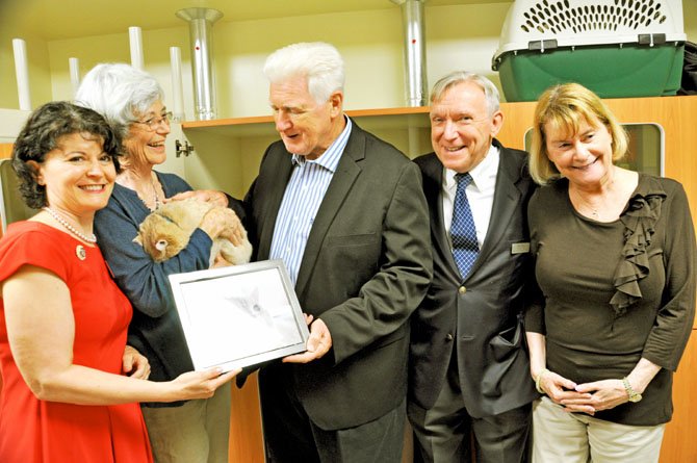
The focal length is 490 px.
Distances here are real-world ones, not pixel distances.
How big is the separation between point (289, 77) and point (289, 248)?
46 centimetres

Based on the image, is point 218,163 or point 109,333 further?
point 218,163

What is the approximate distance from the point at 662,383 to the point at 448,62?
1515 mm

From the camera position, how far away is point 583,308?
4.25 ft

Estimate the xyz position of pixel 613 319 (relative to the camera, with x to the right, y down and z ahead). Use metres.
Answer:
(0.68, 0.23, 1.27)

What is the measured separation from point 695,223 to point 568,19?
2.83 feet

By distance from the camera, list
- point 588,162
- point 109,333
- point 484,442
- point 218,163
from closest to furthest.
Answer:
point 109,333 → point 588,162 → point 484,442 → point 218,163

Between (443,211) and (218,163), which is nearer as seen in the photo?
(443,211)

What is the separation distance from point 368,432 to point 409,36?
4.93 feet

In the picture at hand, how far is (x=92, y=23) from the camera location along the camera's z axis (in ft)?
7.19

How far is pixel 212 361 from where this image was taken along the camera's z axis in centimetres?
107

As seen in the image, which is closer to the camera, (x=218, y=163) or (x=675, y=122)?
(x=675, y=122)

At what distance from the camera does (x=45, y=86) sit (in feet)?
7.86

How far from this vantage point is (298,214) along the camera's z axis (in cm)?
137

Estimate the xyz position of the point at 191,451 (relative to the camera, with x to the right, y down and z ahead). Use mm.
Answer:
(-416, 584, 1304)

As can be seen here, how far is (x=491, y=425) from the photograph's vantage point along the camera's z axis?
1.49 metres

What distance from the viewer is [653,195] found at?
49.1 inches

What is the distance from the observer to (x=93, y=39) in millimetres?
2375

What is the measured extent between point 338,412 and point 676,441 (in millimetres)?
1321

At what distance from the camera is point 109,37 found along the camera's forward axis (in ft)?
7.77

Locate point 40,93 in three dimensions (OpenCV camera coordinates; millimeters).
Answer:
(-1486, -666, 2361)

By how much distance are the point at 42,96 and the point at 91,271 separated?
1.81m

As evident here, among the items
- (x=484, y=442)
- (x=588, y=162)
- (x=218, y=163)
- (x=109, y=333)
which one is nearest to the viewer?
(x=109, y=333)
